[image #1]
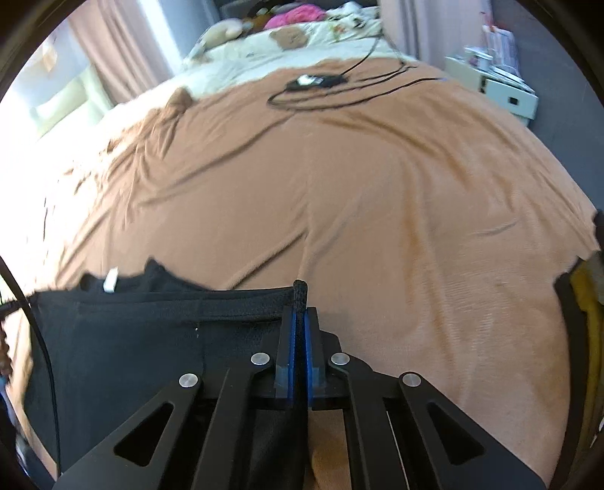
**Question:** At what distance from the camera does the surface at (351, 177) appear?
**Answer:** About 19.0 centimeters.

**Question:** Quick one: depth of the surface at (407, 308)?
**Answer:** Somewhere near 12.1 centimeters.

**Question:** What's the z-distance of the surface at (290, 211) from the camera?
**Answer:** Close to 18.7 centimeters.

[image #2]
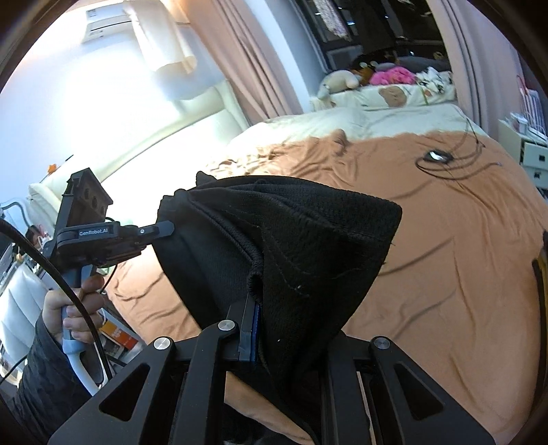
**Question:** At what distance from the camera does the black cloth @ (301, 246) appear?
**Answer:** It's 6.9 centimeters away.

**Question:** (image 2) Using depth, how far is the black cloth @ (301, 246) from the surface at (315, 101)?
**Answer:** It's about 162.9 centimeters.

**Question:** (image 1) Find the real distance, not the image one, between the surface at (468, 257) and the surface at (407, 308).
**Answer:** I get 5.7 centimeters.

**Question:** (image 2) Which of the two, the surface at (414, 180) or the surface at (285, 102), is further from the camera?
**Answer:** The surface at (285, 102) is further away.

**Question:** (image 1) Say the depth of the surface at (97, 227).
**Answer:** It's roughly 29.6 centimeters from the lens.

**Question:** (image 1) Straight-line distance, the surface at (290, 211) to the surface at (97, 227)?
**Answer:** I'd say 34.8 centimeters.

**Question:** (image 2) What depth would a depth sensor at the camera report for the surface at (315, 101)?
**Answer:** That's 134.2 centimeters.

